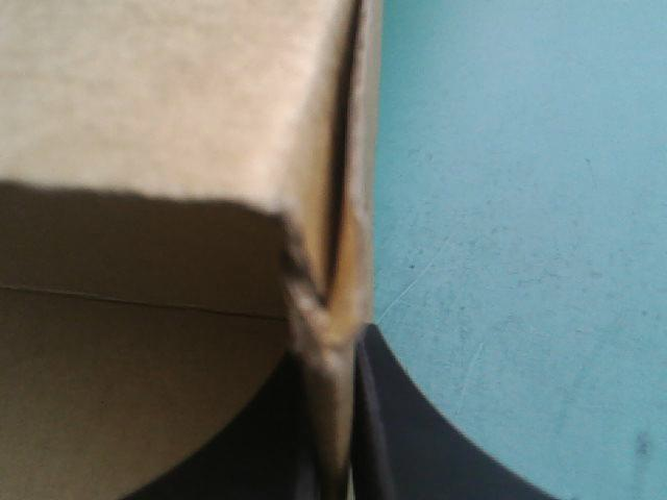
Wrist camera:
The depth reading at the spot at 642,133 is 29 centimeters.
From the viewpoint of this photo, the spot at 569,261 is 25 centimeters away.
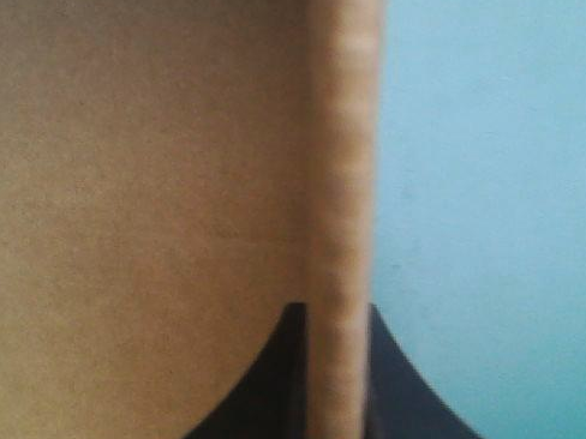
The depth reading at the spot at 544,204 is 31 centimeters.
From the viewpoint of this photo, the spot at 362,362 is 9 centimeters away.
